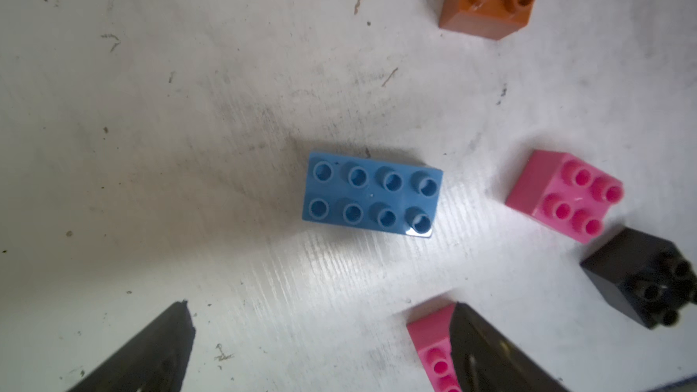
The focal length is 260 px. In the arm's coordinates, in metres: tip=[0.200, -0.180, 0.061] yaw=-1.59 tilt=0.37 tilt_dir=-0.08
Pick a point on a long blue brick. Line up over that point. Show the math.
Long blue brick: pixel (372, 195)
Spot straight below the gripper: (317, 254)
Offset right in the image ≈ 0.025 m
Offset up in the image ≈ 0.035 m
Image right, in the arm's axes = (cos(yaw), sin(yaw)) = (cos(-1.59), sin(-1.59)) = (-0.019, -1.000)
Image up, in the arm's axes = (-sin(yaw), cos(yaw)) = (1.000, -0.019)
Move = offset right × image right + offset up × image up = 0.025 × (-0.019, -1.000) + 0.035 × (1.000, -0.019) = (0.035, -0.026) m
Goal = tip + move = (0.200, -0.180) + (0.035, -0.026) = (0.235, -0.206) m
Length of the move = √(0.035² + (-0.026)²) = 0.044 m
Lined up already (within 0.02 m)? 0.044 ≥ 0.02, so no
